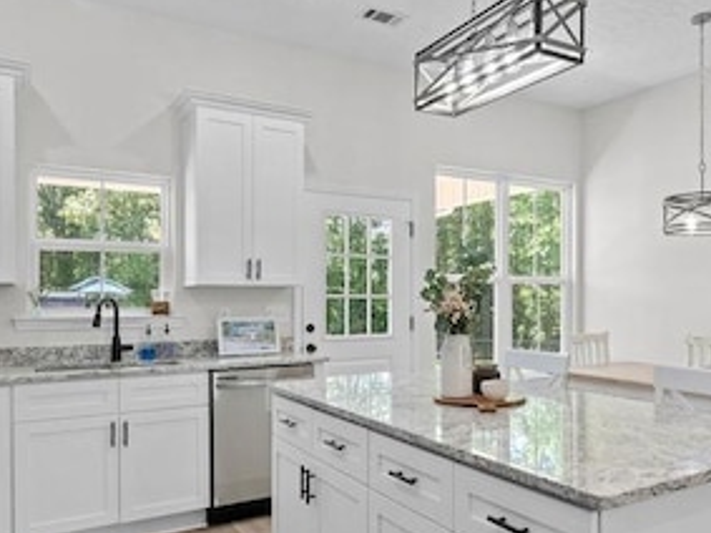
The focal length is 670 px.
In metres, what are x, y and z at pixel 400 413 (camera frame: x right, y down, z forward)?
(0.16, 0.49, 2.17)

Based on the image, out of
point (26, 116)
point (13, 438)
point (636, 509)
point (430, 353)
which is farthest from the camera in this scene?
point (430, 353)

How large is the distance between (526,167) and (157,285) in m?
3.22

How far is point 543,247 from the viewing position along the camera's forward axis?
597 centimetres

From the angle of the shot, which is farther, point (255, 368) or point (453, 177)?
point (453, 177)

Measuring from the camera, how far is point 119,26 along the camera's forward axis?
4.34 m

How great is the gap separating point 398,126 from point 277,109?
3.91 ft

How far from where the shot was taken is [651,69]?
497 centimetres

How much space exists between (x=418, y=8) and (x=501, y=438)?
10.2ft

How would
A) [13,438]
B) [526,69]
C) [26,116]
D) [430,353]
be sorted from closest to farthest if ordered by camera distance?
[526,69] < [13,438] < [26,116] < [430,353]

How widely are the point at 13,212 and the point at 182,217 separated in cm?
97

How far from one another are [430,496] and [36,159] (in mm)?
3311

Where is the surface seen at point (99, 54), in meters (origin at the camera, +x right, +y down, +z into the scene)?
(-1.49, -1.25, 4.28)

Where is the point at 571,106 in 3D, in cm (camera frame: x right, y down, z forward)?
(201, -144, 597)

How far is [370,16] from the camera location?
4300 millimetres

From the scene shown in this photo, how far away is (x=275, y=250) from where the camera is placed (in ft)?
14.4

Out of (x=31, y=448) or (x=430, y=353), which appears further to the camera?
(x=430, y=353)

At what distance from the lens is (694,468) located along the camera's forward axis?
1.39 metres

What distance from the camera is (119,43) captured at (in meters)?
4.33

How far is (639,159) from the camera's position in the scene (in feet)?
17.8

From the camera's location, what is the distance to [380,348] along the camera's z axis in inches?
198

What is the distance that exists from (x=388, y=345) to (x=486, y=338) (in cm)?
113
